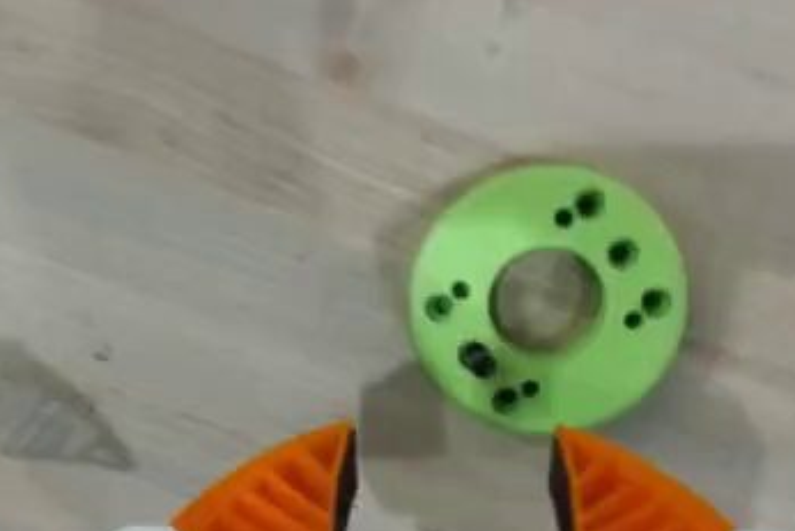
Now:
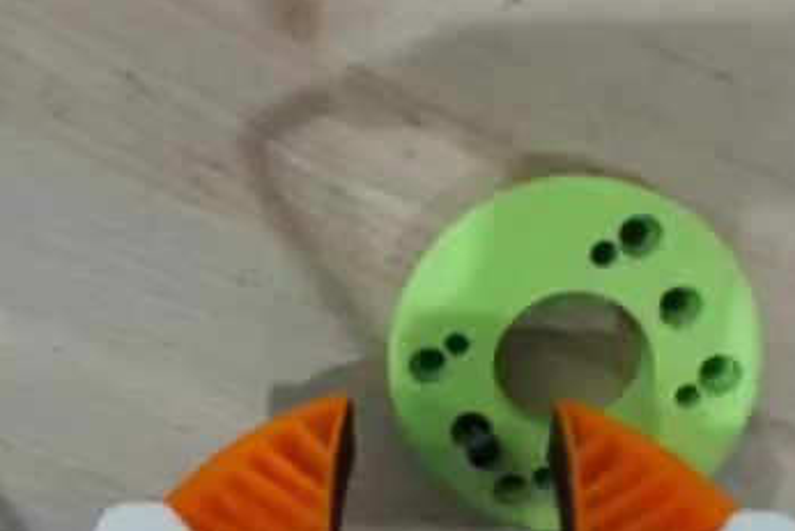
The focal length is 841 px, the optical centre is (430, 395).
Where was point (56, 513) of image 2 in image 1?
[157, 448]
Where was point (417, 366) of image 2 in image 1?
[431, 310]
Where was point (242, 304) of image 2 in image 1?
[301, 276]
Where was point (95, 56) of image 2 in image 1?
[196, 100]
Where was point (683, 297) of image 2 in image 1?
[624, 247]
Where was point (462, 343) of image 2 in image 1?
[464, 289]
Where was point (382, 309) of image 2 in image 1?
[403, 271]
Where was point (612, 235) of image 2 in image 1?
[569, 205]
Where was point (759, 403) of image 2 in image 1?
[687, 327]
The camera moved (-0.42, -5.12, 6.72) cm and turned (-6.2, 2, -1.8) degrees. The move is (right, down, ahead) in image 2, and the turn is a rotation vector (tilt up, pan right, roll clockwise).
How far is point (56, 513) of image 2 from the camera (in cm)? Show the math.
In image 1: (157, 448)
Lens distortion: small
Corrected for the turn = (157, 448) rotated by (6.2, -2, 1.8) degrees = (124, 348)
Disparity in y = 348 − 513 = -165 px
Pixels from centre = 348 − 395 = -47 px
Depth = (focal length × move down − pixels from centre × move ahead) ÷ disparity = (841 × (-5.12) − (-47) × 6.72) ÷ (-165) = (-4305.92 − (-315.84)) ÷ (-165) = -3990.08 ÷ (-165) = 24.2 cm
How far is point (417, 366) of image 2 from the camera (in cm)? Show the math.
In image 1: (431, 310)
Lens distortion: small
Corrected for the turn = (431, 310) rotated by (6.2, -2, 1.8) degrees = (406, 216)
Disparity in y = 216 − 366 = -150 px
Pixels from centre = 216 − 395 = -179 px
Depth = (focal length × move down − pixels from centre × move ahead) ÷ disparity = (841 × (-5.12) − (-179) × 6.72) ÷ (-150) = (-4305.92 − (-1202.88)) ÷ (-150) = -3103.04 ÷ (-150) = 20.7 cm
